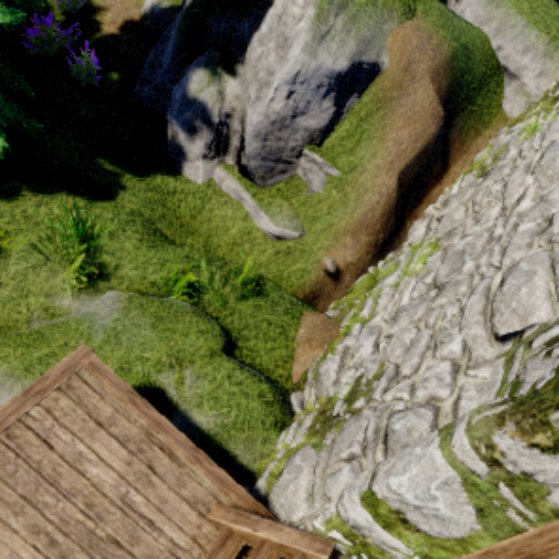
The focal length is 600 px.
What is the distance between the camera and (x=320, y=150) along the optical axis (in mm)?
8863

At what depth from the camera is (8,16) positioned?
22.4ft

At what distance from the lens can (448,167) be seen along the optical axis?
384 inches

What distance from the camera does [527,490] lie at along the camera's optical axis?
3.71 meters

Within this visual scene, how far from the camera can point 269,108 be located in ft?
27.3

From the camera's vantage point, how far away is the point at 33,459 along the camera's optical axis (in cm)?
456

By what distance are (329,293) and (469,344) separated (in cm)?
358

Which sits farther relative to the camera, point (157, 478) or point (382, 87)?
point (382, 87)

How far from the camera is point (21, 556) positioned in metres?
4.05

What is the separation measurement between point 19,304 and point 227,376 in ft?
8.81

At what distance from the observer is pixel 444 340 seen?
5696 millimetres

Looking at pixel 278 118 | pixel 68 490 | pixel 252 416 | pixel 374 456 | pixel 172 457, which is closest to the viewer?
pixel 68 490

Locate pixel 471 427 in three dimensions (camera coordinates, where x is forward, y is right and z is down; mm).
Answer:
(3827, 1246, 980)

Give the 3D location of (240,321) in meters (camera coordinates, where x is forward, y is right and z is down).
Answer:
(7.74, -0.50, 0.59)

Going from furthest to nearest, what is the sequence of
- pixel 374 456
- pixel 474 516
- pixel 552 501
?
pixel 374 456 > pixel 474 516 > pixel 552 501

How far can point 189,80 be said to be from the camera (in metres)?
8.79

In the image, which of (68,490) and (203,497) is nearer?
(68,490)

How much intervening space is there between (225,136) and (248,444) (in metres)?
4.56

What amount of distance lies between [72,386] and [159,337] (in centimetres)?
191

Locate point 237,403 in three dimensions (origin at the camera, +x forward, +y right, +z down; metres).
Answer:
(6.71, -0.49, 1.43)

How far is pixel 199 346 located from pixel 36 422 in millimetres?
2515

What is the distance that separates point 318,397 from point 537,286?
9.18 feet
